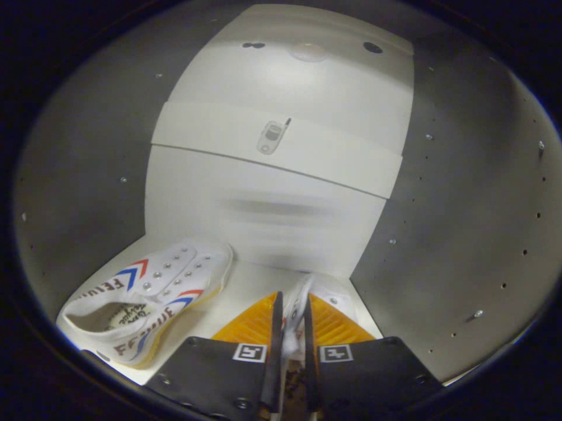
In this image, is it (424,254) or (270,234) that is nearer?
(424,254)

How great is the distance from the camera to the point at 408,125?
0.684 ft

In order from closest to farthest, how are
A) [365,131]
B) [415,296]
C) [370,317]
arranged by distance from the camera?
[415,296]
[370,317]
[365,131]

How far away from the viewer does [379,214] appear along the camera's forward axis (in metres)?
0.25

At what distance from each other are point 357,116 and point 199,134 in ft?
0.68

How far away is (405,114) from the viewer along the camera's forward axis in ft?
0.67

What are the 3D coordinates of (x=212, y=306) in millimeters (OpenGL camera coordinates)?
(-70, -106, -158)

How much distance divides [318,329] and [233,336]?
0.153 feet

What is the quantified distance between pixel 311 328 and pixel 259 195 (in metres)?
0.19

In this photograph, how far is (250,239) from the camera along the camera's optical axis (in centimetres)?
26.1

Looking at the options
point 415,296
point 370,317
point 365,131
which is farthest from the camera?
point 365,131

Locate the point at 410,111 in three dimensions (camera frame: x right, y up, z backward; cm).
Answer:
(18.8, 17.5, -20.2)

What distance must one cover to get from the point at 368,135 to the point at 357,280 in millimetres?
241

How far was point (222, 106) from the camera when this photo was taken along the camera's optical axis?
0.677ft

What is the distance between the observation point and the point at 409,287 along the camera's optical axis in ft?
0.49

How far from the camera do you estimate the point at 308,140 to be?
0.736ft

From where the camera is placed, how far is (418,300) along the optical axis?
0.423 feet

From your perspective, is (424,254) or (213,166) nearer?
(424,254)

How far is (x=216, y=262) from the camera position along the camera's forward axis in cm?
19.3

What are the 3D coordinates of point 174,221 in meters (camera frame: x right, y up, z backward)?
(-0.155, -0.016, -0.250)

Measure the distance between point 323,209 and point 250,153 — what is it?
0.12m

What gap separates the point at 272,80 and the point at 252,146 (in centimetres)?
11.2
